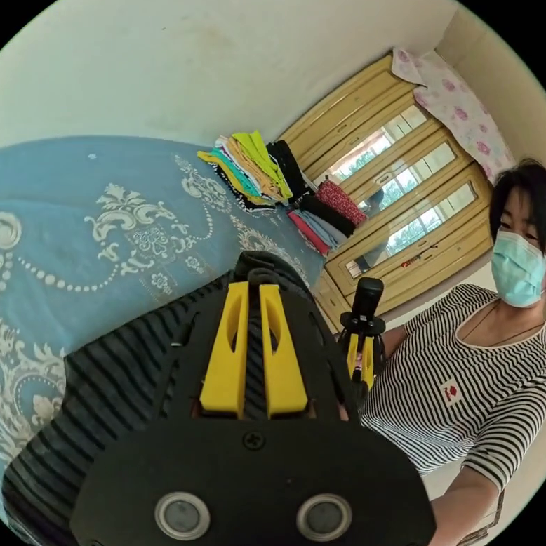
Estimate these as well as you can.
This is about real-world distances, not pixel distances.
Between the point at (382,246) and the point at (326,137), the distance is 102 cm.
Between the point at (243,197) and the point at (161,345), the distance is 76 cm.
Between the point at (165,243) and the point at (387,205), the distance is 167 cm.
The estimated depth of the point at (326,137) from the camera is 137 cm.
